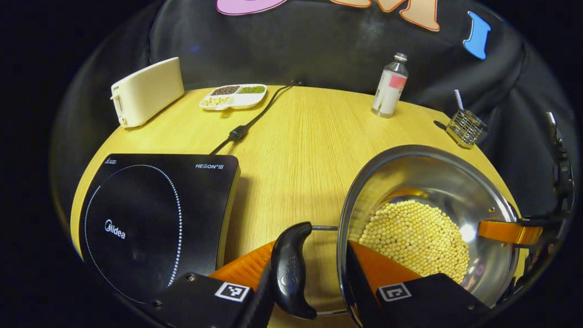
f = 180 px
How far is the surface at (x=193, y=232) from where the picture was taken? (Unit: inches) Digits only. 4.6
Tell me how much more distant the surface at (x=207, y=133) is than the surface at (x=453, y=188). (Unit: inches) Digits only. 5.6
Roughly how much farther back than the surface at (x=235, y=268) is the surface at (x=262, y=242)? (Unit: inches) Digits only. 2.8
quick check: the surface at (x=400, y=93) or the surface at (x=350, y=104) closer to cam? surface at (x=400, y=93)
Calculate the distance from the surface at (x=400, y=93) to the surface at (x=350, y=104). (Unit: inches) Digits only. 5.2
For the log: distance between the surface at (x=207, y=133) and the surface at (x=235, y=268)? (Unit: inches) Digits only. 11.0
